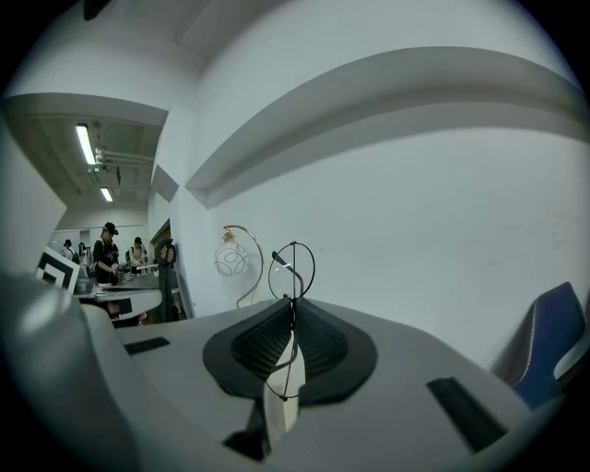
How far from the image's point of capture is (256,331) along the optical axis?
0.226 feet

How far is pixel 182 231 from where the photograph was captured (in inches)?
26.98

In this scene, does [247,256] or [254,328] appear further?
[247,256]

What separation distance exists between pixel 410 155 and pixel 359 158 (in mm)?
135

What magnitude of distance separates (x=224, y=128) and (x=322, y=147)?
38.1cm

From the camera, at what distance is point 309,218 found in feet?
1.436

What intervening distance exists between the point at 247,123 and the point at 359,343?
537 mm

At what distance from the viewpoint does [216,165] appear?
569mm

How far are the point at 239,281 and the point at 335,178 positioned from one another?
0.655m

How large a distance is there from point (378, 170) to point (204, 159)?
26.97 inches

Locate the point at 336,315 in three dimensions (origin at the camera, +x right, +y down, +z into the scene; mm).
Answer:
(26, 52, 79)

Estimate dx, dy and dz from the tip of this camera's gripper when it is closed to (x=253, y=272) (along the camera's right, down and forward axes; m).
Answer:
(-0.187, 0.124, 0.504)

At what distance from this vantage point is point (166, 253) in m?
0.692

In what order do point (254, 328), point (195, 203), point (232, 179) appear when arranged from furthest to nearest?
point (195, 203) → point (232, 179) → point (254, 328)

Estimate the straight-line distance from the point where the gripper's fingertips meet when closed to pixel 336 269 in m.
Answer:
0.327

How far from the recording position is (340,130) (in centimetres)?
35.2

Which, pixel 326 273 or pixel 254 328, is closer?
pixel 254 328

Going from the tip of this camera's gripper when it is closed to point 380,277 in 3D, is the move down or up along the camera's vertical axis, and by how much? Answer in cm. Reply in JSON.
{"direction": "down", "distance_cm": 6.7}

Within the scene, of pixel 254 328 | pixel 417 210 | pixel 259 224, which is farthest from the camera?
pixel 259 224

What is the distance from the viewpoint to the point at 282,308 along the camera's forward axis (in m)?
0.094

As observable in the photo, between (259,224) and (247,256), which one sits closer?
(247,256)

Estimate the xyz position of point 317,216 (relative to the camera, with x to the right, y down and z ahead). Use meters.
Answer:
(0.068, -0.055, 0.422)

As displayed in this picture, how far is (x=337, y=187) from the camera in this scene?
0.380 m

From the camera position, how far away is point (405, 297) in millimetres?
298

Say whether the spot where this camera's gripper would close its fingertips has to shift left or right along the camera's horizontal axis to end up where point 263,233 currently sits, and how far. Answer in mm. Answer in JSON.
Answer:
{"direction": "left", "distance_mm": 123}

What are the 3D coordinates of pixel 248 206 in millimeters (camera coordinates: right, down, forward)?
(-207, -119, 592)

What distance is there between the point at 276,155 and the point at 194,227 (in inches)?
25.87
